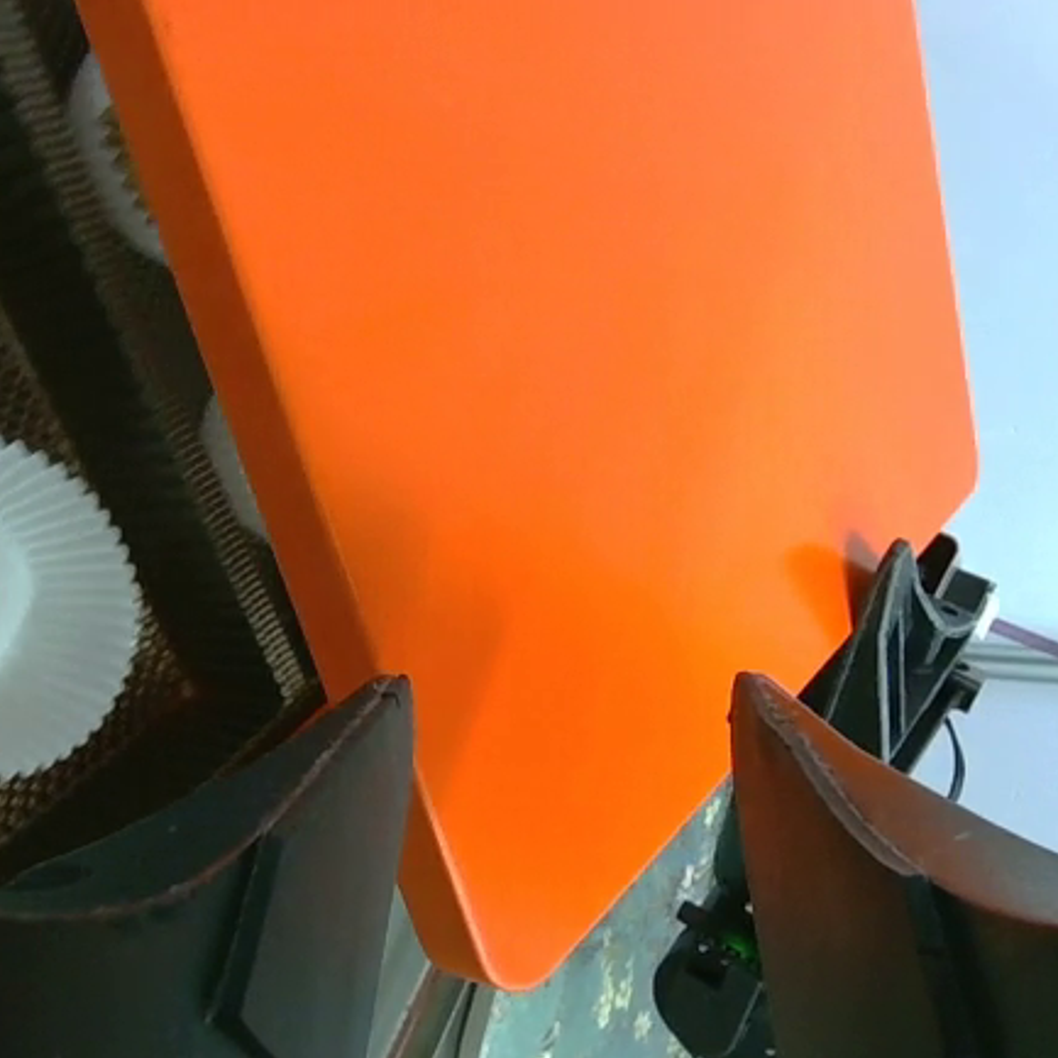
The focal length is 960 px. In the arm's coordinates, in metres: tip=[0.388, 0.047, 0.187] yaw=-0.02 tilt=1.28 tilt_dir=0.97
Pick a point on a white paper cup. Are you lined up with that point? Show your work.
White paper cup: pixel (3, 712)
Spot straight below the gripper: (447, 691)
Error right in the picture ≈ -0.006 m
Error up in the picture ≈ -0.008 m
Picture right, in the arm's axes = (cos(yaw), sin(yaw)) = (cos(-0.02), sin(-0.02)) = (1.000, -0.020)
Picture up, in the arm's axes = (-sin(yaw), cos(yaw)) = (0.020, 1.000)
Move = error right · picture right + error up · picture up = -0.006 · (1.000, -0.020) + (-0.008) · (0.020, 1.000) = (-0.006, -0.008) m
Goal = tip + move = (0.388, 0.047) + (-0.006, -0.008) = (0.382, 0.039) m
Length of the move = √((-0.006)² + (-0.008)²) = 0.010 m
Lined up (within 0.02 m)? 0.010 < 0.02, so yes
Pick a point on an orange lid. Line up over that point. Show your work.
Orange lid: pixel (563, 277)
Spot straight below the gripper: (447, 691)
Error right in the picture ≈ 0.024 m
Error up in the picture ≈ 0.078 m
Picture right, in the arm's axes = (cos(yaw), sin(yaw)) = (cos(-0.02), sin(-0.02)) = (1.000, -0.020)
Picture up, in the arm's axes = (-sin(yaw), cos(yaw)) = (0.020, 1.000)
Move = error right · picture right + error up · picture up = 0.024 · (1.000, -0.020) + 0.078 · (0.020, 1.000) = (0.026, 0.078) m
Goal = tip + move = (0.388, 0.047) + (0.026, 0.078) = (0.414, 0.125) m
Length of the move = √(0.026² + 0.078²) = 0.082 m
Lined up to begin with (within 0.02 m)? 0.082 ≥ 0.02, so no
